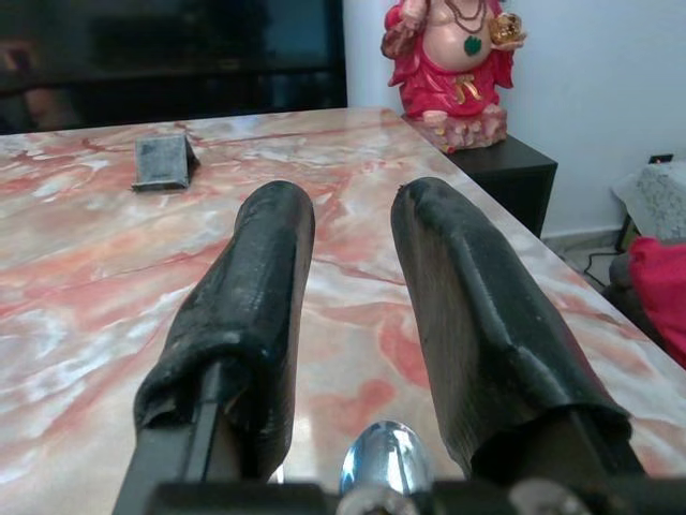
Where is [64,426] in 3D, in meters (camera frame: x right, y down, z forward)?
(-0.148, 0.094, 0.229)

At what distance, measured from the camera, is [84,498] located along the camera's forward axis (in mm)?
195

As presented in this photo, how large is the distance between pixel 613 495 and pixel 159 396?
0.063m

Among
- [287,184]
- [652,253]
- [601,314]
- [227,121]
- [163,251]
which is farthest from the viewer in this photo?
[227,121]

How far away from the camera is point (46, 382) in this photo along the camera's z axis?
0.255 metres

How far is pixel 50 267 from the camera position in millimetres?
363

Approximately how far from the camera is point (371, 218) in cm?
41.7

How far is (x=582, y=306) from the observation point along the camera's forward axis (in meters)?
0.296

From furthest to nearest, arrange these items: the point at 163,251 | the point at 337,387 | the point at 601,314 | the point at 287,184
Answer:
1. the point at 163,251
2. the point at 601,314
3. the point at 337,387
4. the point at 287,184

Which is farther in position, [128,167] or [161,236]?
[128,167]

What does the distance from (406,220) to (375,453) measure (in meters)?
0.132

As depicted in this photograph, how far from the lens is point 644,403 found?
22.8 centimetres

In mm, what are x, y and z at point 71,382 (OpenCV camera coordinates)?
(-161, 78, 255)

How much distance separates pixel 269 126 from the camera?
714 millimetres

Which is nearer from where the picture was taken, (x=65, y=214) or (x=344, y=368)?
(x=344, y=368)

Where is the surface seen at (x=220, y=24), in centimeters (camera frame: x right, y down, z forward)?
(-26.8, -50.7, 95.1)

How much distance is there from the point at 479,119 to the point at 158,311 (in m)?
0.944

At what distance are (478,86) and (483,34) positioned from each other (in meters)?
0.117

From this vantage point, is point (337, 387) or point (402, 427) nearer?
point (402, 427)

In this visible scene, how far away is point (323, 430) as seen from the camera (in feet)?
0.723

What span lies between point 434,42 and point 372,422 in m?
0.964

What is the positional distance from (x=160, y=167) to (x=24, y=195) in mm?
166

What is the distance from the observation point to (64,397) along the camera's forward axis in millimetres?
245
